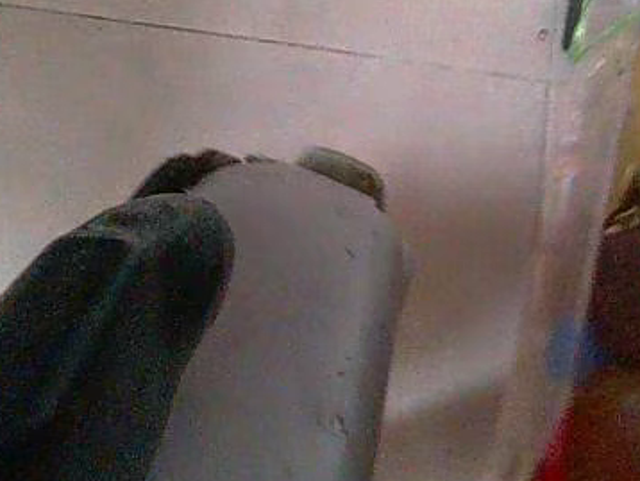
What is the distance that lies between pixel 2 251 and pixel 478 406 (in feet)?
1.278

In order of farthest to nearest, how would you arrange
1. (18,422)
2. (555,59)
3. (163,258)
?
(555,59)
(163,258)
(18,422)

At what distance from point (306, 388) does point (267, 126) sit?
18.75 inches

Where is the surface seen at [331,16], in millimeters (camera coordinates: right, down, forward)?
(9, -181, 577)

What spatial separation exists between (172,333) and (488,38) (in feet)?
1.774

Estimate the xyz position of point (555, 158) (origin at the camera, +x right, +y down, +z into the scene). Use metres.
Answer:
(0.193, -0.067, 0.575)

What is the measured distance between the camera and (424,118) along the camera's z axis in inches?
22.84

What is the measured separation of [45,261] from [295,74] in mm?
520

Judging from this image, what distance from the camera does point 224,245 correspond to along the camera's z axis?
4.20 inches

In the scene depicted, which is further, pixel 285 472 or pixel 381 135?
pixel 381 135

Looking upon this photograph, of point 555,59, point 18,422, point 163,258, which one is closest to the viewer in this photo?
point 18,422

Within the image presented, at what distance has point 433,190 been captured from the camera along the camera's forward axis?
58.2 cm

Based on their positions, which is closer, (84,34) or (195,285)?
(195,285)

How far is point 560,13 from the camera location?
1.885ft

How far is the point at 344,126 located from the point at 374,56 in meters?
0.062

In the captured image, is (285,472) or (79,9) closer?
(285,472)

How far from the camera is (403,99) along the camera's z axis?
0.579 m

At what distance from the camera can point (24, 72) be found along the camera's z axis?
583mm

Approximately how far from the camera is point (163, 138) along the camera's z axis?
58.1cm

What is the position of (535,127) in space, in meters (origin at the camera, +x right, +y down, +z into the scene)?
(0.178, -0.093, 0.580)

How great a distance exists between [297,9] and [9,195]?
26.5 centimetres

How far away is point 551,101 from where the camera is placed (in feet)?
1.888

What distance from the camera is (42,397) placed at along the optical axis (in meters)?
0.065
